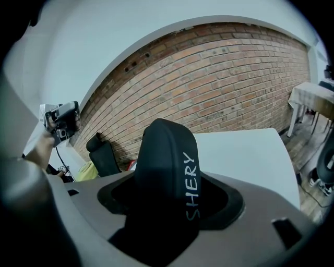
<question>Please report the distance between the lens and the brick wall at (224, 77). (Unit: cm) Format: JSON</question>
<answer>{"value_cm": 44.0}</answer>
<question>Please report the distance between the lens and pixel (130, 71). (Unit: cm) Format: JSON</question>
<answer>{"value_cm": 48.8}</answer>
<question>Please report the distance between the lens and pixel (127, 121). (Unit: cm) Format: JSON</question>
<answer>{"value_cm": 72.5}</answer>
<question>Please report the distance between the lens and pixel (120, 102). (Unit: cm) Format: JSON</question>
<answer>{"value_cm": 62.8}</answer>
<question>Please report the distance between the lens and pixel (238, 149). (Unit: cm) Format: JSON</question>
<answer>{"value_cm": 26.7}</answer>
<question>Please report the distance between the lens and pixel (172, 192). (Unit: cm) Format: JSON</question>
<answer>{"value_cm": 6.6}</answer>
